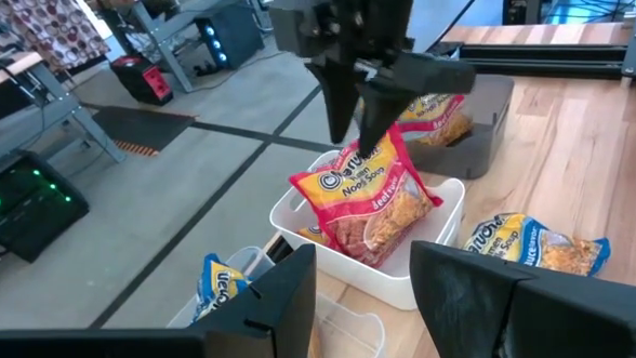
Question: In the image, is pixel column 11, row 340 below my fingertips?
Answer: yes

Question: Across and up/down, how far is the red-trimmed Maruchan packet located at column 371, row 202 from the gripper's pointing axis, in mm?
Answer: 35 mm right, 79 mm down

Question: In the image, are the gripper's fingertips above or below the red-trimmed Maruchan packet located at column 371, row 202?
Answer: below

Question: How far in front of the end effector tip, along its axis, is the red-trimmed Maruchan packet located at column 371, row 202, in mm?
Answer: ~258 mm

